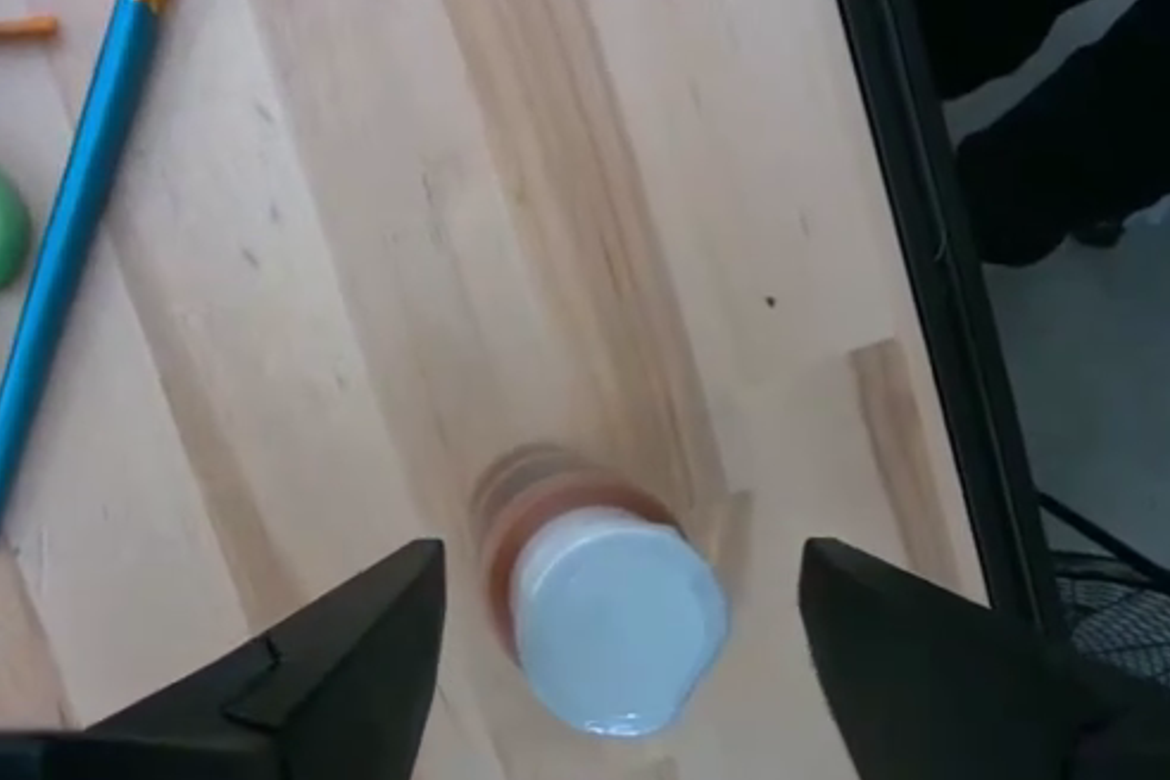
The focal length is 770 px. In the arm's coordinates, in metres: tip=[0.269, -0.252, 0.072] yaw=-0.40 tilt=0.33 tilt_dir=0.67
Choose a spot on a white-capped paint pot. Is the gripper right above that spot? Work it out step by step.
White-capped paint pot: pixel (609, 638)
Going straight down, the gripper lands at: (629, 567)
Gap right in the picture ≈ -0.006 m
Gap up in the picture ≈ -0.006 m
Picture right, in the arm's axes = (cos(yaw), sin(yaw)) = (cos(-0.40), sin(-0.40)) = (0.921, -0.389)
Picture up, in the arm's axes = (-sin(yaw), cos(yaw)) = (0.389, 0.921)
Move = gap right × picture right + gap up × picture up = -0.006 × (0.921, -0.389) + (-0.006) × (0.389, 0.921) = (-0.008, -0.003) m
Goal = tip + move = (0.269, -0.252) + (-0.008, -0.003) = (0.261, -0.255) m
Distance to move = √((-0.008)² + (-0.003)²) = 0.009 m
Lined up (within 0.02 m)? 0.009 < 0.02, so yes
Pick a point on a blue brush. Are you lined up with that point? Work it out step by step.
Blue brush: pixel (60, 260)
Going straight down, the gripper lands at: (629, 567)
Gap right in the picture ≈ -0.110 m
Gap up in the picture ≈ 0.054 m
Picture right, in the arm's axes = (cos(yaw), sin(yaw)) = (cos(-0.40), sin(-0.40)) = (0.921, -0.389)
Picture up, in the arm's axes = (-sin(yaw), cos(yaw)) = (0.389, 0.921)
Move = gap right × picture right + gap up × picture up = -0.110 × (0.921, -0.389) + 0.054 × (0.389, 0.921) = (-0.080, 0.093) m
Goal = tip + move = (0.269, -0.252) + (-0.080, 0.093) = (0.189, -0.159) m
Distance to move = √((-0.080)² + 0.093²) = 0.123 m
Lined up (within 0.02 m)? 0.123 ≥ 0.02, so no
